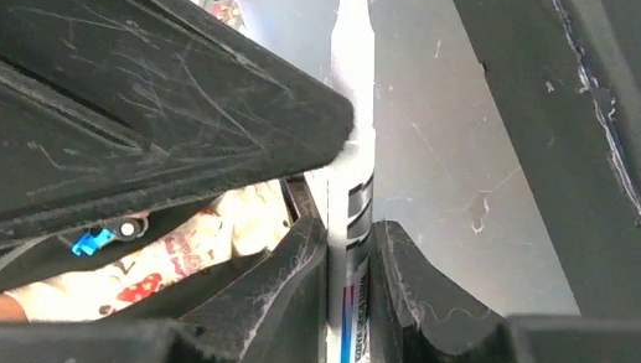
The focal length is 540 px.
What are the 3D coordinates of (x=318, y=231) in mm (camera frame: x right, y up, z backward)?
(0, -11, -123)

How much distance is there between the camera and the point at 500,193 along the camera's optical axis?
353 millimetres

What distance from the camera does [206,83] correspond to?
0.293ft

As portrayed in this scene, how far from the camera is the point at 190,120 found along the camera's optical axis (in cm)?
8.9

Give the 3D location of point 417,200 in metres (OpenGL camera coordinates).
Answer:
(0.083, -0.015, -0.452)

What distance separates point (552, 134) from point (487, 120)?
51 mm

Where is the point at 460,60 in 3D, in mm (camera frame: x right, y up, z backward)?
(92, 79, -343)

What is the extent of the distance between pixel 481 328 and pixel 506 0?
265 mm

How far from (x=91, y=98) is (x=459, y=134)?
314 mm

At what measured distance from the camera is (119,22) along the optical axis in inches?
3.37

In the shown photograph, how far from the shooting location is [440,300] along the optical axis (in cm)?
8.3

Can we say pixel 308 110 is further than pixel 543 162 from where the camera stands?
No

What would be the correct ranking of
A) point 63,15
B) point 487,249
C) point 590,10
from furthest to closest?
point 487,249 → point 590,10 → point 63,15

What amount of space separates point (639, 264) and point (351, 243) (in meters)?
0.226

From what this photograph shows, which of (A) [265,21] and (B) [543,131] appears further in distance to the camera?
(A) [265,21]

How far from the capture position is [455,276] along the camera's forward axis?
43.9cm

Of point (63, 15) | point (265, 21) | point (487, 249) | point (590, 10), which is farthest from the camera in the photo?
point (265, 21)

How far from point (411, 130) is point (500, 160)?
0.321 feet

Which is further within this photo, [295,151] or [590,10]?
[590,10]

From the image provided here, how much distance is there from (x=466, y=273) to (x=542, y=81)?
0.185m

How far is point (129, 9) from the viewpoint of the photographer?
0.086 meters

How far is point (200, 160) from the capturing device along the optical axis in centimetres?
9.0

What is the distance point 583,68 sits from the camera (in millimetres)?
261
